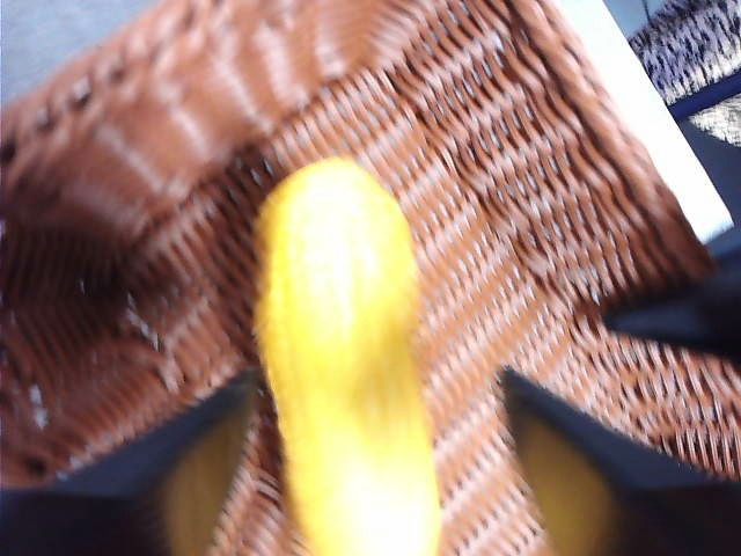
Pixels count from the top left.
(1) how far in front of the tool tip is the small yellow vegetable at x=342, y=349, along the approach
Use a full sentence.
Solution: Depth-wise, along the approach, the small yellow vegetable at x=342, y=349 lies in front of the fingers by 0.045 m.
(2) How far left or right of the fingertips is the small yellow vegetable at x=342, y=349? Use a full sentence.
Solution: The TCP must translate sideways to align with the small yellow vegetable at x=342, y=349, by 0.013 m left.
